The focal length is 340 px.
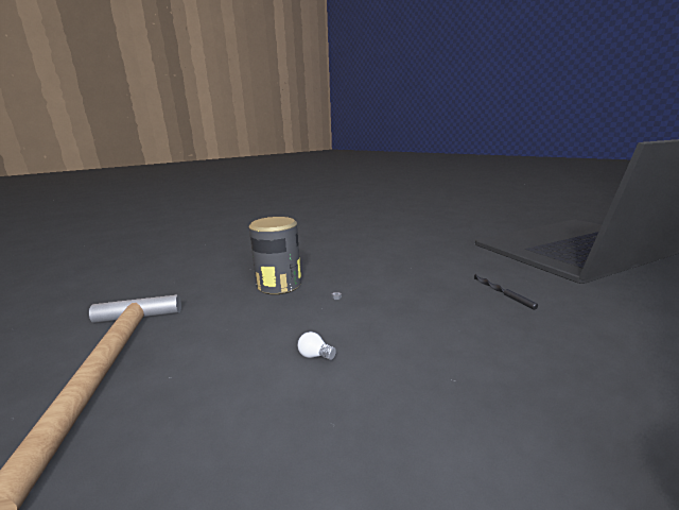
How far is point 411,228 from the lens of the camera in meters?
0.867

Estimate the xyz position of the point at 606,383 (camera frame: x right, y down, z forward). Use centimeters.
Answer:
(26.4, 12.7, 34.0)

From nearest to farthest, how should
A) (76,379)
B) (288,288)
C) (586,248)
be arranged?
(76,379)
(288,288)
(586,248)

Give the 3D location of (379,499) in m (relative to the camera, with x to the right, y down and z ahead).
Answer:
(0.028, 0.171, 0.240)

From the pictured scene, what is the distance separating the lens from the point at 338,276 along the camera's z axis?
0.601m

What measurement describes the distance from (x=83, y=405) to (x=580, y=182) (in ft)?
5.738

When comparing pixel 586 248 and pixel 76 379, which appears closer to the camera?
pixel 76 379

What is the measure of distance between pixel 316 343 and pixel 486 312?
0.247 meters

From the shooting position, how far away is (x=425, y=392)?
1.098 ft

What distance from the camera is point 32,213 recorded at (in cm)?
118.5

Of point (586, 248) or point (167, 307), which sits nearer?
point (167, 307)

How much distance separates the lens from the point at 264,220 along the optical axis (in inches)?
21.47

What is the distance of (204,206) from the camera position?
120.1 centimetres

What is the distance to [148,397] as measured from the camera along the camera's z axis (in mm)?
339

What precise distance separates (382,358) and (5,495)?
31.6cm

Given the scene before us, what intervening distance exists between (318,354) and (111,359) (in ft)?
0.744

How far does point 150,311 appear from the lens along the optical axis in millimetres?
477

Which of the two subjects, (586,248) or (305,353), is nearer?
(305,353)

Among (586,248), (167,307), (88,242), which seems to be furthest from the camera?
(88,242)

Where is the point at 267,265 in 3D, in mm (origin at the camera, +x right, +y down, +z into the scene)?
(-109, 15, 521)

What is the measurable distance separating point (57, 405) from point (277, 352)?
20.2cm

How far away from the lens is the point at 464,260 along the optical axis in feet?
2.146

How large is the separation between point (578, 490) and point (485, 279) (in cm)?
34.1
